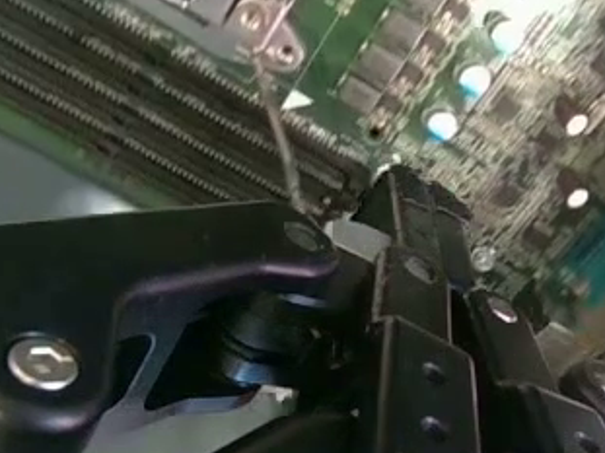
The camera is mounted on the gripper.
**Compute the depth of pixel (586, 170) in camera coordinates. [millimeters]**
Its depth is about 216 millimeters.

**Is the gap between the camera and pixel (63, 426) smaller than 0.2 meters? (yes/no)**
Yes.

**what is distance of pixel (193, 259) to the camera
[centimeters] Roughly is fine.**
Pixel (193, 259) sits about 10 centimeters away.

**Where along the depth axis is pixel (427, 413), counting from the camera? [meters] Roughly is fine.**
The depth is 0.08 meters.

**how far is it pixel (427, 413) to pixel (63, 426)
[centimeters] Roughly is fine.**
Around 4 centimeters, point to point.

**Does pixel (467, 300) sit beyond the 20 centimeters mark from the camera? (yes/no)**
No.

